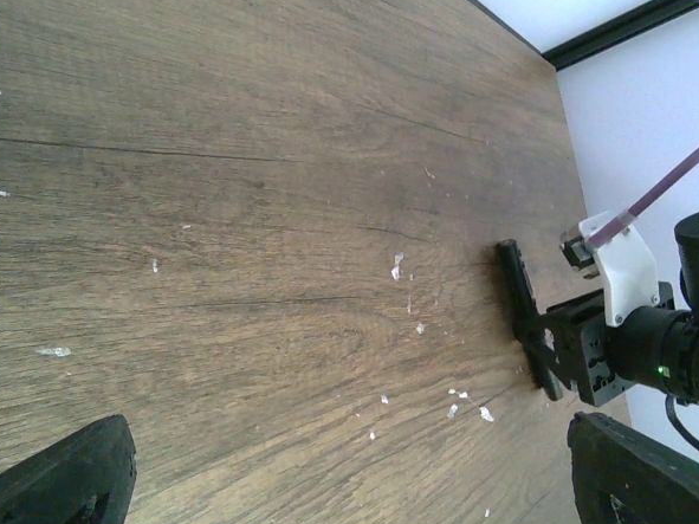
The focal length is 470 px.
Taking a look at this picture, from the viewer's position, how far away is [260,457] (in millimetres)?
211

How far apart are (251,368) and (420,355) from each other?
13.9cm

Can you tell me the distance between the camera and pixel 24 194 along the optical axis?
6.44 inches

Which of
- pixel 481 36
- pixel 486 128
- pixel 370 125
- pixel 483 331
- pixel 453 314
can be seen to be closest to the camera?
pixel 370 125

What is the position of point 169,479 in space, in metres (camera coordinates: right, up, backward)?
(-0.071, -0.086, -0.179)

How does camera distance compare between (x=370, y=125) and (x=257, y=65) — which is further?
(x=370, y=125)

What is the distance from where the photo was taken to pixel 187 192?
0.695ft

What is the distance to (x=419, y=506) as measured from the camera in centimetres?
28.5

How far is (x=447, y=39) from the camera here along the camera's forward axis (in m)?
0.452

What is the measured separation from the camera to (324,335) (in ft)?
0.841

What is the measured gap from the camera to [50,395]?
15.6cm

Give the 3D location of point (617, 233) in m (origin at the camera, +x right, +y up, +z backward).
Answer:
(0.197, 0.021, -0.339)

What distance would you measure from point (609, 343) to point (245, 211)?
281mm

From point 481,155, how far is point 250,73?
274 millimetres

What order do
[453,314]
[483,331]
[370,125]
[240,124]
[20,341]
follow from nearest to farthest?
[20,341] < [240,124] < [370,125] < [453,314] < [483,331]

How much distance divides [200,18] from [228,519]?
0.240m

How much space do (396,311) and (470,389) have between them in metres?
0.102

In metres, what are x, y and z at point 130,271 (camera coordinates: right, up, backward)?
(-0.088, -0.004, -0.186)

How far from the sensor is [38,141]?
170mm

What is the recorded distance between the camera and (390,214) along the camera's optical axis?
0.325m

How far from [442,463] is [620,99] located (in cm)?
64.1

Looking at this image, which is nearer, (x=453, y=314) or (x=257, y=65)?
(x=257, y=65)

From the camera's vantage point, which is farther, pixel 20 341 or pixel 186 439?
pixel 186 439
